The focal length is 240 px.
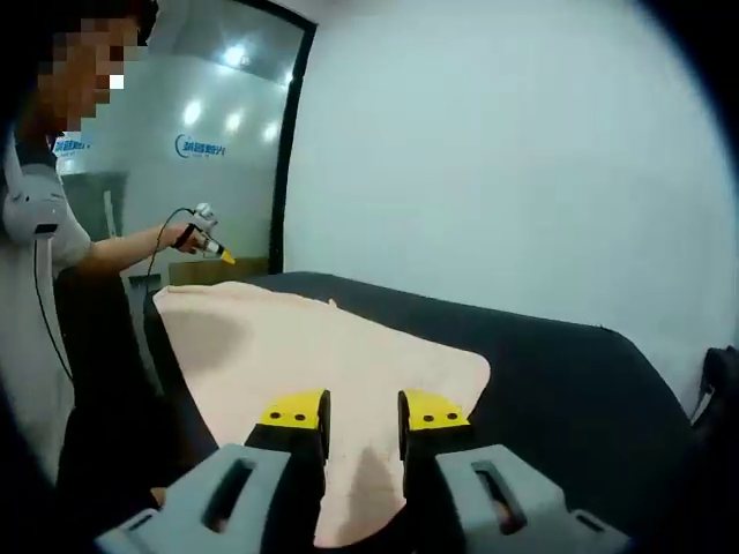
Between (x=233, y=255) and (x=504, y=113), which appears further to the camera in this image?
(x=233, y=255)

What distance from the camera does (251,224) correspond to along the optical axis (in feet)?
3.46

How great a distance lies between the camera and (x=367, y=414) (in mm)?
207

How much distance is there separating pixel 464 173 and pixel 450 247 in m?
0.23

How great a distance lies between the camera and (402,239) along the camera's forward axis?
77.2 centimetres

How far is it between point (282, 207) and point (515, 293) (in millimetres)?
1057

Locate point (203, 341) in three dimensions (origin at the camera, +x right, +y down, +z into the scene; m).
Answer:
(-0.251, 0.098, 0.302)

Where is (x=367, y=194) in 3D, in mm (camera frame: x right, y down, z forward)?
(-2, -293, 833)

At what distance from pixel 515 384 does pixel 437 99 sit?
2.693 feet

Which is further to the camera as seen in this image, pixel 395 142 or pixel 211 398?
pixel 395 142

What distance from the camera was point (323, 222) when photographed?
97.0 centimetres

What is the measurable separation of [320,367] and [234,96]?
120.5 cm

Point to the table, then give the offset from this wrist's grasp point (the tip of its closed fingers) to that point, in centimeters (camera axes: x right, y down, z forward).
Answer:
(554, 369), offset (27.1, 8.6, 14.2)

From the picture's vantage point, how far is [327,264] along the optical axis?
981 mm

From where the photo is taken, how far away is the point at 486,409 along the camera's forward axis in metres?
0.21

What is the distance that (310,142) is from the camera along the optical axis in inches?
38.83

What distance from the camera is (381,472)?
138 millimetres

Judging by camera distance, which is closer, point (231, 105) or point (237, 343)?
point (237, 343)
